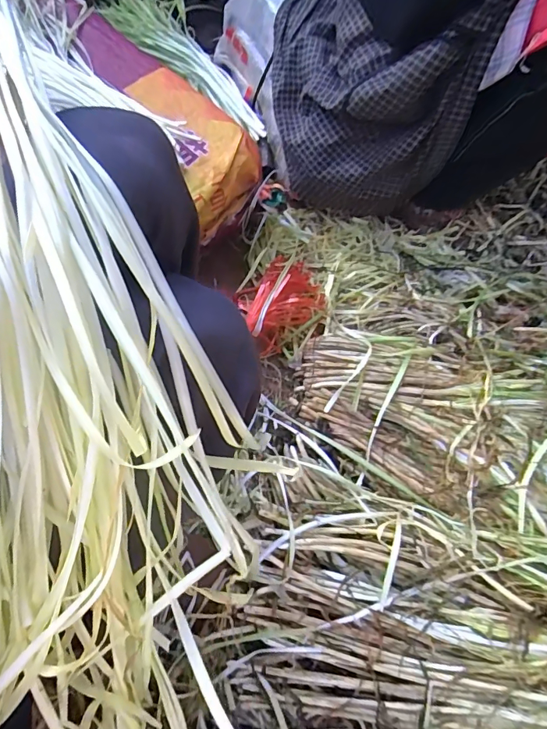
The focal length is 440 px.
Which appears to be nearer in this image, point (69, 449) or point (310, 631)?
point (69, 449)

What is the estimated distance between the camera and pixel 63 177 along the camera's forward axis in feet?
0.61

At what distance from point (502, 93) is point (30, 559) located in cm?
72.1

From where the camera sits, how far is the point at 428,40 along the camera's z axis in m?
0.59

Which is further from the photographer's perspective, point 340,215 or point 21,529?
point 340,215

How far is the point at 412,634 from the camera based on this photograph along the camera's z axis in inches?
20.21

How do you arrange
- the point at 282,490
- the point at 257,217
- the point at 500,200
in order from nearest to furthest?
the point at 282,490, the point at 257,217, the point at 500,200

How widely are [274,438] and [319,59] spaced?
610 millimetres

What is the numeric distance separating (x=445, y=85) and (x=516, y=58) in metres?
0.08

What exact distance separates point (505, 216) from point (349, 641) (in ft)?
2.55

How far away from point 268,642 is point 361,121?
0.69 metres

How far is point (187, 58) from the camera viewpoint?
0.86 m

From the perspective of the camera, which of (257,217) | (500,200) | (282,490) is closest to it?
(282,490)

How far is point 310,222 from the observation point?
0.86 m

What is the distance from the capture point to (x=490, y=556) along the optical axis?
54.1 centimetres

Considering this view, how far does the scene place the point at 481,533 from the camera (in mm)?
594

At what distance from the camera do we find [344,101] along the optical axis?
2.149 feet

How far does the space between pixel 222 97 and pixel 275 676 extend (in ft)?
3.04

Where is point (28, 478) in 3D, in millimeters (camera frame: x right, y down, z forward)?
(-125, 57, 200)

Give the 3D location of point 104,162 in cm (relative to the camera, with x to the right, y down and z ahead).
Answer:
(-8.5, -9.8, 20.0)

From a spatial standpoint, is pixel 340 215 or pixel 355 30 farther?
pixel 340 215

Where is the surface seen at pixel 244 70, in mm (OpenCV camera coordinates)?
(-74, -589, 877)

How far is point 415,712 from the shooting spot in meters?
0.50
